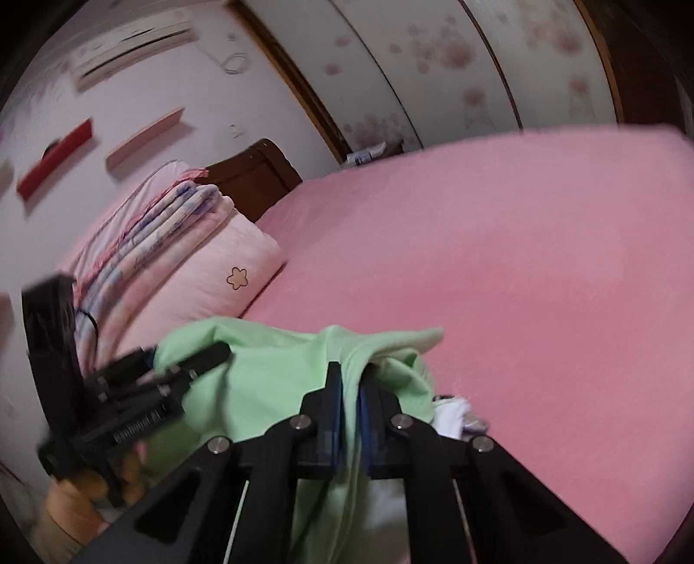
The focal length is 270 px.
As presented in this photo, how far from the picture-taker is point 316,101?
163.1cm

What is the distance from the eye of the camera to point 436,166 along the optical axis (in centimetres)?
80.7

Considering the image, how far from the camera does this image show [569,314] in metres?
0.26

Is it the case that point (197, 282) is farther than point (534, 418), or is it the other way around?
point (197, 282)

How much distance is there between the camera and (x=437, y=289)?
419mm

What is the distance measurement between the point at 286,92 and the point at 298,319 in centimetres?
193.2

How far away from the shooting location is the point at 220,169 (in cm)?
115.1

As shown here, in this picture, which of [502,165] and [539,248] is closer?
[539,248]

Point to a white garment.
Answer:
(451,414)

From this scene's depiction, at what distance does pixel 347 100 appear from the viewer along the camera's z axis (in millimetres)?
1534

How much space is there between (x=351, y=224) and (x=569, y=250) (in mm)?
593

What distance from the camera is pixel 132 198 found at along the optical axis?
0.47m

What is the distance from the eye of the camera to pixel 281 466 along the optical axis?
0.06 metres

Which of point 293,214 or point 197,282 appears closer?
point 197,282

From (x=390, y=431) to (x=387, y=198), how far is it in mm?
801

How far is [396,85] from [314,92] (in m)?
0.67

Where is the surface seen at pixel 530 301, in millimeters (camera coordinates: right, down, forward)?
(254, 2, 306)

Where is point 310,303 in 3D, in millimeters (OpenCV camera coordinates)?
(-80, 8, 573)
